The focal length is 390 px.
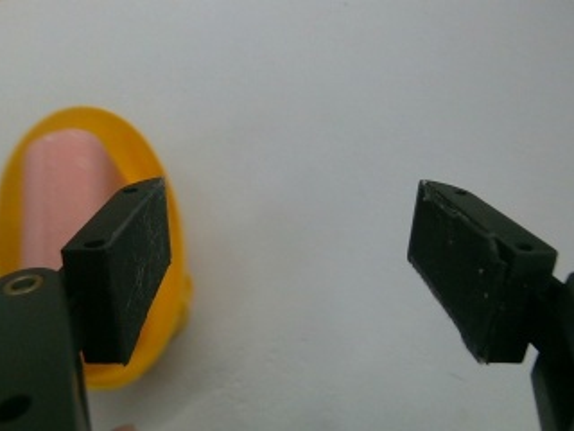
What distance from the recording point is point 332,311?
0.204m

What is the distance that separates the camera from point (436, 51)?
31.4 cm

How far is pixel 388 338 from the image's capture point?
0.201 meters

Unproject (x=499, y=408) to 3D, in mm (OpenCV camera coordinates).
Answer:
(102, 93, 192)

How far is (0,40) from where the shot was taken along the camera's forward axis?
0.879 ft

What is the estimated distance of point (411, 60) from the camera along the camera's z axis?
0.306 metres

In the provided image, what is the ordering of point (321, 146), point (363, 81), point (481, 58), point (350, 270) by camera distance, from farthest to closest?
1. point (481, 58)
2. point (363, 81)
3. point (321, 146)
4. point (350, 270)

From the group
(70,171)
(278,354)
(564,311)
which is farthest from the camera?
(278,354)

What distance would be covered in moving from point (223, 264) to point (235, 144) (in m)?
0.082

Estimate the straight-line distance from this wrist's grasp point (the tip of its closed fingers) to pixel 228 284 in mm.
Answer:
109

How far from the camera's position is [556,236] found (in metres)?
0.244

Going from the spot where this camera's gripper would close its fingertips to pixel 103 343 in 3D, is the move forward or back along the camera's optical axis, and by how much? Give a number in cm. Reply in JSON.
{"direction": "back", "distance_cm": 3.1}

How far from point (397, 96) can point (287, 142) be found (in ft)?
0.306

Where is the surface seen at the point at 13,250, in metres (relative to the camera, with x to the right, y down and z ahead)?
(-0.110, 0.014, 0.150)

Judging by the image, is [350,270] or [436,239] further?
[350,270]

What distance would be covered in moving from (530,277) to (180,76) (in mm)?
256

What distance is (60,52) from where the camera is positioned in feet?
0.884

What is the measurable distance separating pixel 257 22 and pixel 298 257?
0.203 meters

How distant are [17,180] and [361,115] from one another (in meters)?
0.209

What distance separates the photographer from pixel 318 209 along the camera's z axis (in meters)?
0.233

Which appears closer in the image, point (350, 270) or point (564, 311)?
point (564, 311)

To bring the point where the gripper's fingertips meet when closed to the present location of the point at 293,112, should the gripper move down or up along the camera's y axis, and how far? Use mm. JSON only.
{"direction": "up", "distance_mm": 66}

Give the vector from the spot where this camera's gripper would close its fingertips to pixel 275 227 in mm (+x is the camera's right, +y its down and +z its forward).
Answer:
(-6, 11, 116)

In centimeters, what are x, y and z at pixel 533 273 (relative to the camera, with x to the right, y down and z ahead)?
(4.7, 1.1, 7.6)

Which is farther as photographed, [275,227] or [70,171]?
[275,227]

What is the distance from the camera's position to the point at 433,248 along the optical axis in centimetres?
10.1

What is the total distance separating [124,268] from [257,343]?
4.94 inches
